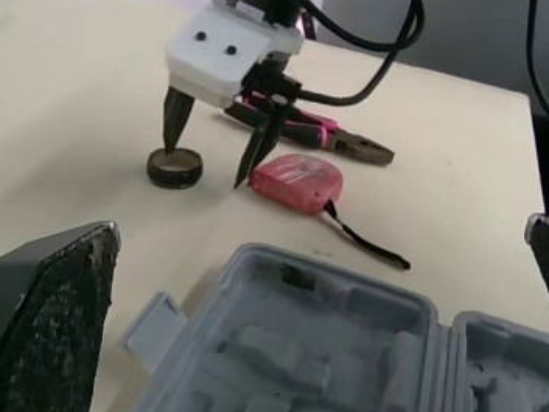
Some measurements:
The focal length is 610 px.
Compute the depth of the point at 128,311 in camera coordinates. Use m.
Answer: Around 0.325 metres
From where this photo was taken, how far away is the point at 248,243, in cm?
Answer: Around 35.5 centimetres
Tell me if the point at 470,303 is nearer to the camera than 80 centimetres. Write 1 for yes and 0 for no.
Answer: 1
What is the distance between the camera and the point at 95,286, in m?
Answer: Around 0.094 metres
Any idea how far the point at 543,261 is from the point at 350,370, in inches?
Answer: Around 8.4 inches
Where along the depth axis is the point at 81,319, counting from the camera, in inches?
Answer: Around 3.4 inches
